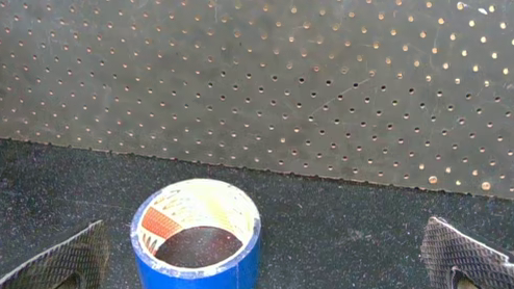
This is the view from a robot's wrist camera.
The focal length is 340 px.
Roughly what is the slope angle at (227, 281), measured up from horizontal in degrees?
89

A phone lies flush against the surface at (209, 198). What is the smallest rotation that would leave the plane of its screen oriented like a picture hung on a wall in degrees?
2

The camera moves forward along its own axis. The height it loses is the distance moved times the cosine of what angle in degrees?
57

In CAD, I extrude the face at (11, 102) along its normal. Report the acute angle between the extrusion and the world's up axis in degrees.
81

